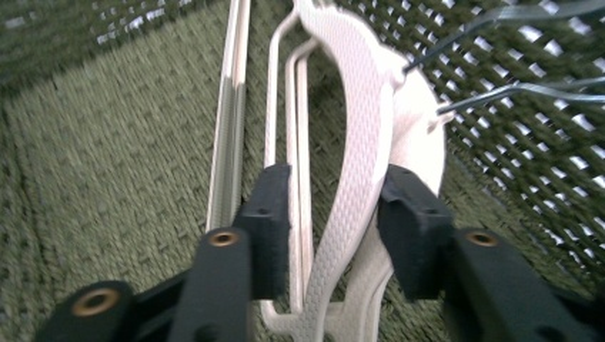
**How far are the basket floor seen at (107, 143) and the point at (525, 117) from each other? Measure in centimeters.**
~25.7 cm

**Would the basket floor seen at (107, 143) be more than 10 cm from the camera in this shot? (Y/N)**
Y

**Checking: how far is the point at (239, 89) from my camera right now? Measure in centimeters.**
23.1 cm, roughly.

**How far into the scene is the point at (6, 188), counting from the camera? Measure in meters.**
Somewhere near 0.187 m.

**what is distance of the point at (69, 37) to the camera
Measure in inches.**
The depth is 9.3 in.

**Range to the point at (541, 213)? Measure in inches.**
Looks like 6.8 in.

